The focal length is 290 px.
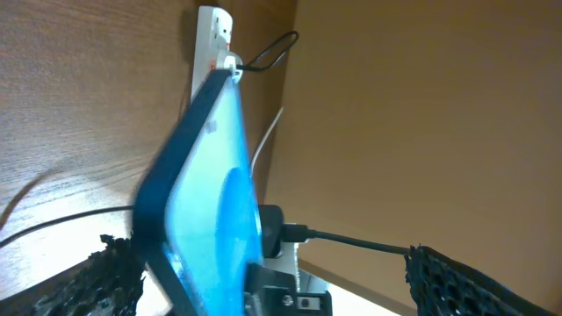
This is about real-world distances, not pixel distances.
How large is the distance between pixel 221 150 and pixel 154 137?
33.5 centimetres

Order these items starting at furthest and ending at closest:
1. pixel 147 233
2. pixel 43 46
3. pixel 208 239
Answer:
pixel 43 46
pixel 208 239
pixel 147 233

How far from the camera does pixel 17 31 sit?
0.219m

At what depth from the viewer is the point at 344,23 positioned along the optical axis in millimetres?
707

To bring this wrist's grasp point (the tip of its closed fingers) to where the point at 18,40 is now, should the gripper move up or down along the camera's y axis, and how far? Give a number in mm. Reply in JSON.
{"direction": "up", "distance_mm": 126}

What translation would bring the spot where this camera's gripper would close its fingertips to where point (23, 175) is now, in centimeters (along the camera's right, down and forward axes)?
(-22.7, -1.9, 15.3)

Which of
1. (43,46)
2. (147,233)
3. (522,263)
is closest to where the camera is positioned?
(147,233)

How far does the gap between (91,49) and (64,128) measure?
81 millimetres

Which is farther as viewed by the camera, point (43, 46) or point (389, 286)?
point (389, 286)

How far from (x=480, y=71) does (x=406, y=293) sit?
1.924 feet

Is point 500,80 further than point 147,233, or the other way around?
point 500,80

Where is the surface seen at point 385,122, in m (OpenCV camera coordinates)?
(0.258, -0.090, 0.711)

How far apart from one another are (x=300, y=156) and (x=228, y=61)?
456 millimetres

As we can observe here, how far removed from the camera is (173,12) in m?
0.360

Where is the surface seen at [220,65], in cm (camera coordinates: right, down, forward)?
(-8.4, -12.9, 39.5)

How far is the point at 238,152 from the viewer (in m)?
0.113

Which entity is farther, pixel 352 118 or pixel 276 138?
pixel 276 138

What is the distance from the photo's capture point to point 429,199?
703 millimetres

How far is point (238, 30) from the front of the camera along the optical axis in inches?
20.20

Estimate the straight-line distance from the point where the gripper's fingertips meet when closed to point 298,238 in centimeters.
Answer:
15.3

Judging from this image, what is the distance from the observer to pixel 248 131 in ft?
2.167

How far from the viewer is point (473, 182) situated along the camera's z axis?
0.661 metres

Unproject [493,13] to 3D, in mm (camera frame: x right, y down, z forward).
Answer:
(447, -305, 594)

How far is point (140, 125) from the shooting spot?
35.8 cm

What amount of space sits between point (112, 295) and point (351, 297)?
91.9 cm

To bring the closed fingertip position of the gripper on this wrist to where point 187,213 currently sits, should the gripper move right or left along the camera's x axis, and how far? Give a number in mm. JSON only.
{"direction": "left", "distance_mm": 21}

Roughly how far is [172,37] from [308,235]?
305 millimetres
